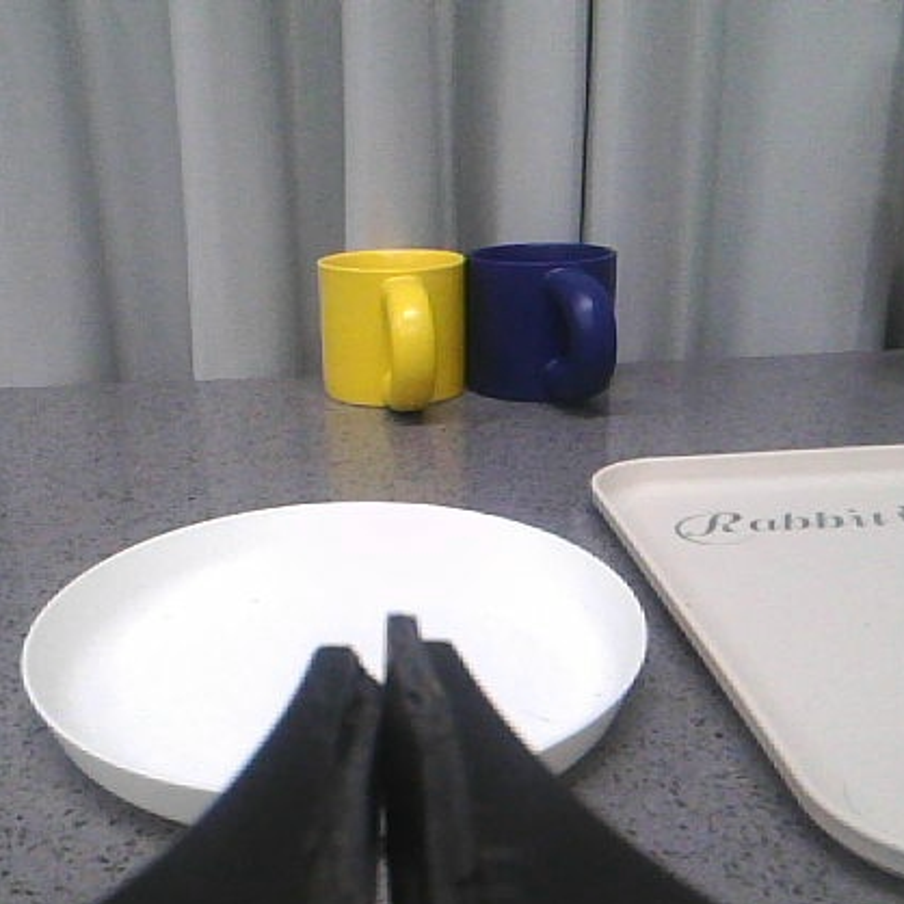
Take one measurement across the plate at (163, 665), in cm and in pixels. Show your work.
Physical size ≈ 17.7 cm
Opposite edges: (29, 692), (639, 607)
Size in pixels = √((639 − 29)² + (692 − 607)²) = 616 px
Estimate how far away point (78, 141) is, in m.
0.669
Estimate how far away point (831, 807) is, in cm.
24.4
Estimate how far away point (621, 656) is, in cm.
30.5
